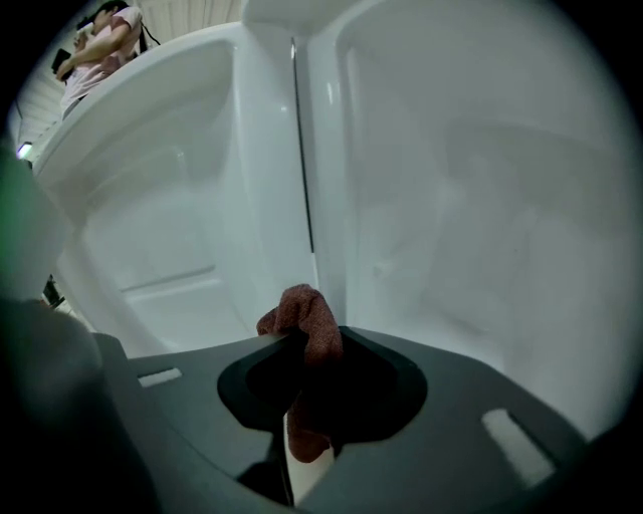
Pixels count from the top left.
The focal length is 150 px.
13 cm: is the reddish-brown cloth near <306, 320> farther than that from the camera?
No
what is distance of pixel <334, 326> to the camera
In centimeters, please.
9.4 cm
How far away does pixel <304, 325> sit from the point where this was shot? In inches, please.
3.8 in
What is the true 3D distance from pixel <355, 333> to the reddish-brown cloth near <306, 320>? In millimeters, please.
33 mm
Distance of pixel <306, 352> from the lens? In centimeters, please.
8.7 cm
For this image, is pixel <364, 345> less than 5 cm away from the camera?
No
